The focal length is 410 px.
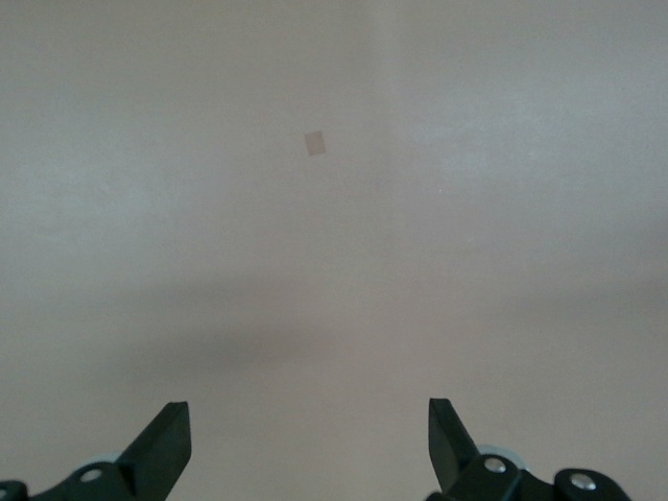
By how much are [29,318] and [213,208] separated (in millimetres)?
316

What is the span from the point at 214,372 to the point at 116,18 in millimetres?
495

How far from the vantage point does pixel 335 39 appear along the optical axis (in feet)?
1.71

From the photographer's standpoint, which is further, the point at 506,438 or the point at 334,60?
the point at 506,438

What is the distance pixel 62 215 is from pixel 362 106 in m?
0.44

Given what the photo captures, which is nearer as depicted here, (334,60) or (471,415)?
(334,60)

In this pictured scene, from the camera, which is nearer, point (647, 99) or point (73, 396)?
point (647, 99)

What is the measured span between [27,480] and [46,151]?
490 millimetres

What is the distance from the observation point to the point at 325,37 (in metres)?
0.52

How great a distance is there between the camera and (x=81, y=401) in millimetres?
592

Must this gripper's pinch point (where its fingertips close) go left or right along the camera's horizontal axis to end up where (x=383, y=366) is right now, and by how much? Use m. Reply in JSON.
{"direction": "right", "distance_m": 0.076}

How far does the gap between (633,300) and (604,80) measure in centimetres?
29.7

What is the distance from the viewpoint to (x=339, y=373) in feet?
1.89

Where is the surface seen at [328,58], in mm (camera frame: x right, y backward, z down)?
(-12, -524, -255)

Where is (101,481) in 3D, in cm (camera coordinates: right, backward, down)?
(-5.9, -10.1, 5.7)

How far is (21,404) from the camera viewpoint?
1.949ft

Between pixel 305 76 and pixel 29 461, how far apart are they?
69.2 cm

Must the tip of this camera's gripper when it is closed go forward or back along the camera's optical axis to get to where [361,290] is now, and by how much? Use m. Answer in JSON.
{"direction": "forward", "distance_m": 0.397}

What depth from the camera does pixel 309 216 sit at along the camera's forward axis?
1.806 ft

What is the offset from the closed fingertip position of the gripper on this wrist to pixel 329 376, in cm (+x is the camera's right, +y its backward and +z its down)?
(-0.1, -41.4, 11.1)

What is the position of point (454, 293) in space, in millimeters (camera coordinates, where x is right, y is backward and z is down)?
(162, -559, 54)

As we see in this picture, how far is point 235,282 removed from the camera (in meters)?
0.56

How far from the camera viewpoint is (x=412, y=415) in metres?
0.58

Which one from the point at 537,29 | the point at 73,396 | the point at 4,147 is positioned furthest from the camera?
the point at 73,396

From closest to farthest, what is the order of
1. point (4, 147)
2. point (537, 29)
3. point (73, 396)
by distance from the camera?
1. point (537, 29)
2. point (4, 147)
3. point (73, 396)

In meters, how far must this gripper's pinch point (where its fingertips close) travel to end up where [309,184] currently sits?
0.41

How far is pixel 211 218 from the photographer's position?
0.55 meters
